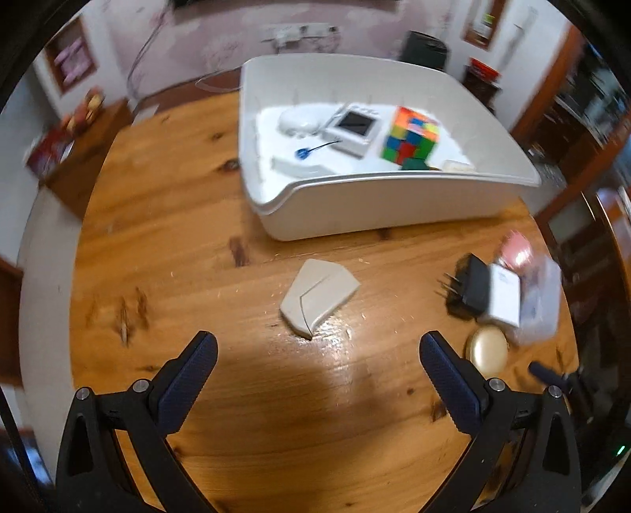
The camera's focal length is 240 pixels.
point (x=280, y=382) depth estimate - 6.6 inches
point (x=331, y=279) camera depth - 7.0 inches
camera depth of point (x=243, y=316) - 7.3 inches
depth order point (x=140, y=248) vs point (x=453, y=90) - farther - point (x=453, y=90)
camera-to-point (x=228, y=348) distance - 6.9 inches
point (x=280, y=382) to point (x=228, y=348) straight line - 1.9 inches
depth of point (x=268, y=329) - 7.2 inches
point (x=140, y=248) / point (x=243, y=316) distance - 5.3 inches
